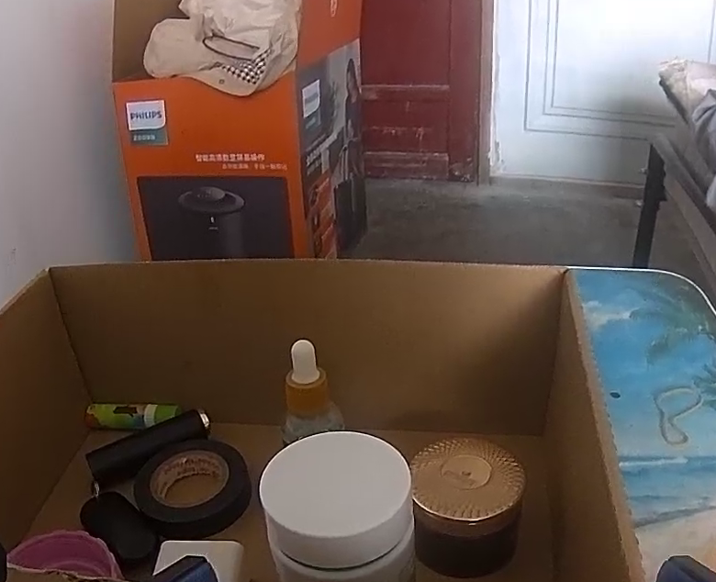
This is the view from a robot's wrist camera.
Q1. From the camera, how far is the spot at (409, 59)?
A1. about 1918 millimetres

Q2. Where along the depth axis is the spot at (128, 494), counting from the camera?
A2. about 373 millimetres

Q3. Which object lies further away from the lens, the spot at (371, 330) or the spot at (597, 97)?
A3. the spot at (597, 97)

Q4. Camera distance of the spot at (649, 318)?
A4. about 505 millimetres

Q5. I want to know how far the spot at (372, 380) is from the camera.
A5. about 388 millimetres

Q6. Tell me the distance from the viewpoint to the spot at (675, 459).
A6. about 363 millimetres

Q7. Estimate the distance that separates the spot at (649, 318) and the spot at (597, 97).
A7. about 1528 millimetres

